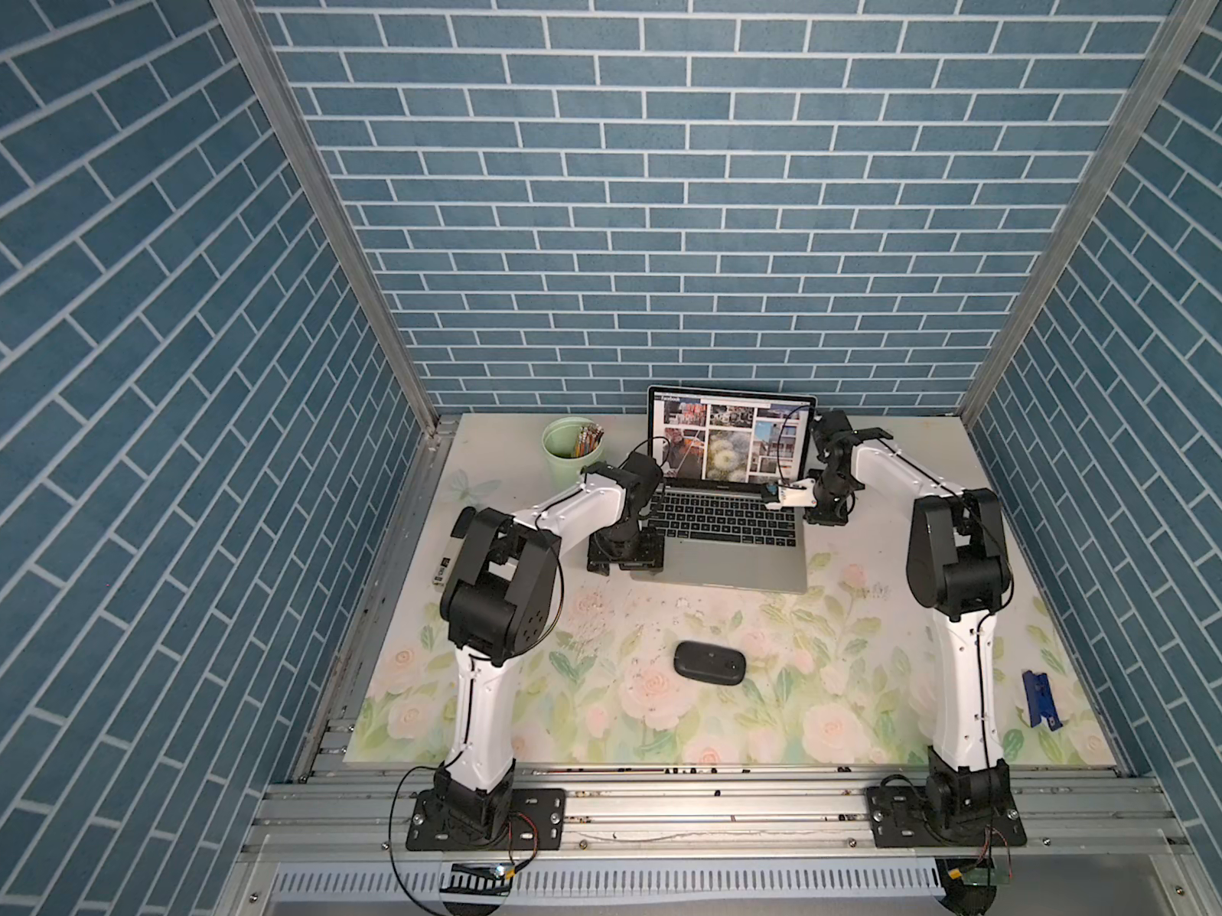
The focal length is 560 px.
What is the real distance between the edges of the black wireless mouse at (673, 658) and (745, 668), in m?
0.112
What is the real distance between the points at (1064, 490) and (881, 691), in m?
0.471
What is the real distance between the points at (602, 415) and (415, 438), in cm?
41.5
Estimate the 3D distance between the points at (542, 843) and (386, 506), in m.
0.677
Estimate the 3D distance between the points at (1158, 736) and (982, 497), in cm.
49.3
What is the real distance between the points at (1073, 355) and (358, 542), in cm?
127.1
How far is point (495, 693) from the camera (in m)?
0.587
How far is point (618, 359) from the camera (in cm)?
114.7
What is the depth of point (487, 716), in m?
0.596
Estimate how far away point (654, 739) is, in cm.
81.9
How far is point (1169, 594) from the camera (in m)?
0.757
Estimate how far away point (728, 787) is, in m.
0.795
